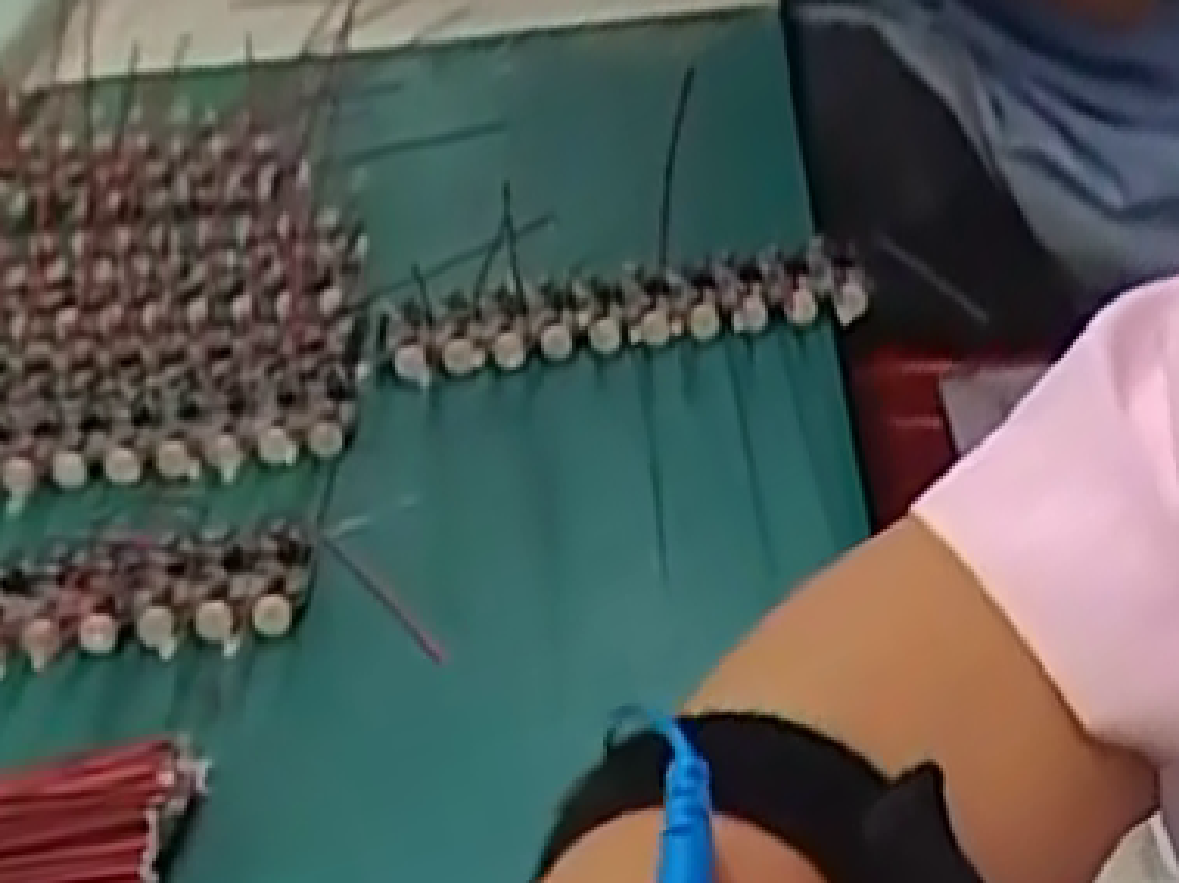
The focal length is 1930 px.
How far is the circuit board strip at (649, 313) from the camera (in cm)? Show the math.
Endpoints: (375, 344), (864, 273)
Real span ≈ 16.1 cm
Span in the image = √((864 - 375)² + (344 - 273)²) = 494 px
Distance from the camera = focal length · real span / span in the image = 1930 · 16.1 / 494 = 62.9 cm
